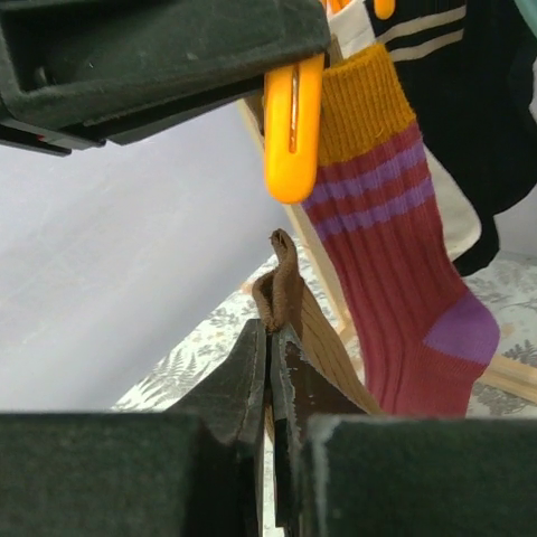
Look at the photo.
the orange clip at <293, 81> real width - 1.5 centimeters
distance the tan sock at <286, 304> to the orange clip at <293, 81> - 6.9 centimeters
the orange clip at <293, 81> maximum length - 3.6 centimeters
lens-to-tan sock at <286, 304> distance - 16.0 centimeters
